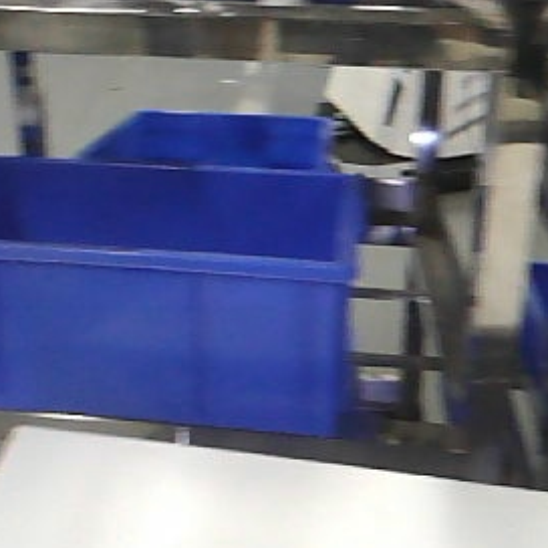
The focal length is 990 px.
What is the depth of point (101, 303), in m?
0.90
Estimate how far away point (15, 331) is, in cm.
91.6
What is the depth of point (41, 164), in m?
1.22
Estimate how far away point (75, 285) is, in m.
0.90
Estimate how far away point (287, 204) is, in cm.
120.5
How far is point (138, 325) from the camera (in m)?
0.90
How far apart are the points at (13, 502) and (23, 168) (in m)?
0.53
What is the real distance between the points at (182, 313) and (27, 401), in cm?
17.8
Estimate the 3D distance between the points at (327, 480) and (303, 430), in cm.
12.2
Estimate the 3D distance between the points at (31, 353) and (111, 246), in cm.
32.7
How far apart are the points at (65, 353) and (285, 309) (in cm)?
21.1
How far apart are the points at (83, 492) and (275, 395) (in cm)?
20.1
